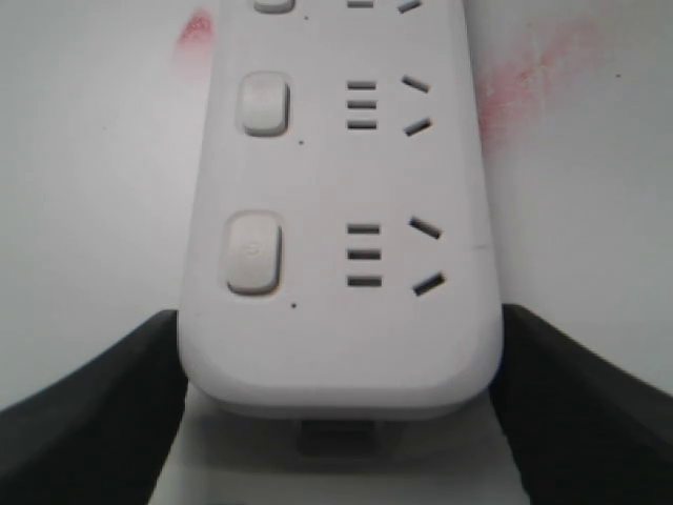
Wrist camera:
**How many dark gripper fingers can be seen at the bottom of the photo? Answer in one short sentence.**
There are two dark gripper fingers, one on each side.

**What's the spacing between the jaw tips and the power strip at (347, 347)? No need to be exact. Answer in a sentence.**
I estimate 0.02 metres.

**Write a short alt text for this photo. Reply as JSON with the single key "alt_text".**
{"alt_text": "A white power strip with switches and sockets on a pale surface with reddish smudges, between two dark gripper fingers."}

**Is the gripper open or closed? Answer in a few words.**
Open, with its fingers apart

